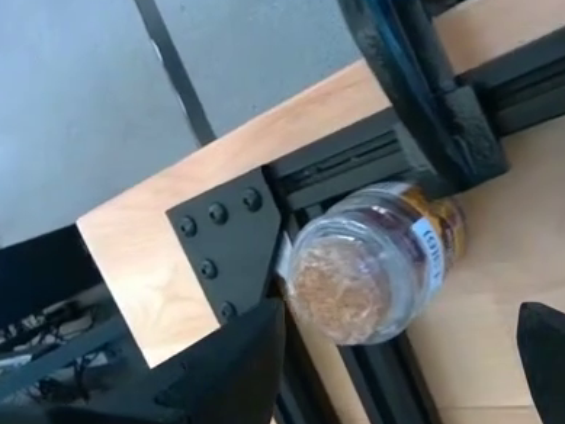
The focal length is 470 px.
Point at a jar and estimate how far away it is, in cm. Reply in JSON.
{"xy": [365, 266], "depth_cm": 11.6}
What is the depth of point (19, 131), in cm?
184.8
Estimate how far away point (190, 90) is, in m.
1.31
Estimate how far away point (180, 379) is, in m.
0.07
